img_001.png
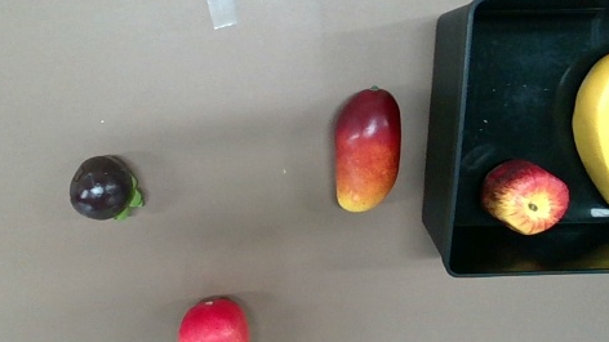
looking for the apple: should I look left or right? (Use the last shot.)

right

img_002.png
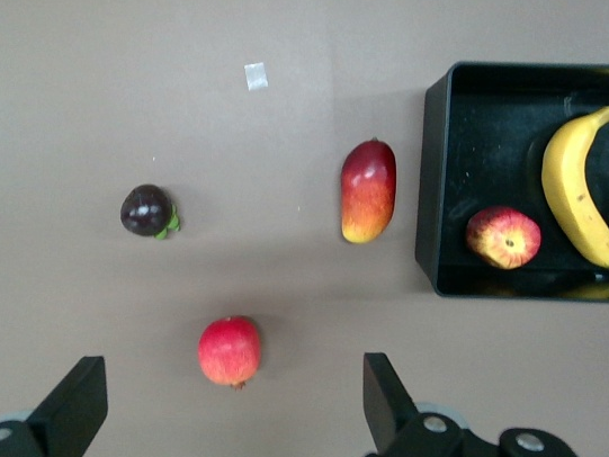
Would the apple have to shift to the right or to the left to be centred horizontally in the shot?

left

